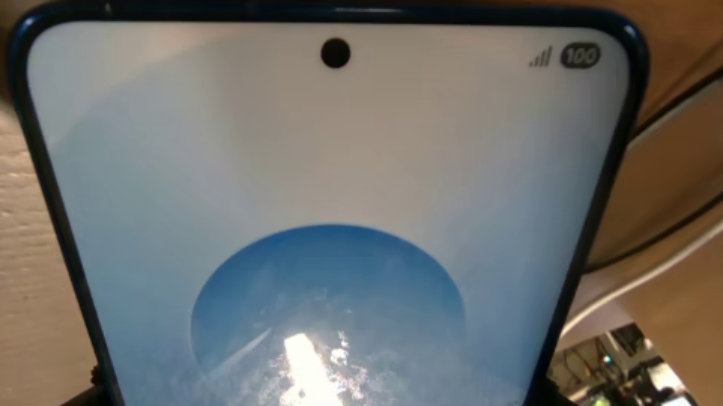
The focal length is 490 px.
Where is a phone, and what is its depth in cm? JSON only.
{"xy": [328, 167], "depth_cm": 6.4}
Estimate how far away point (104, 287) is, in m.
0.071
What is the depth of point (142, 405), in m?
0.082
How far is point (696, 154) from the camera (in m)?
0.247
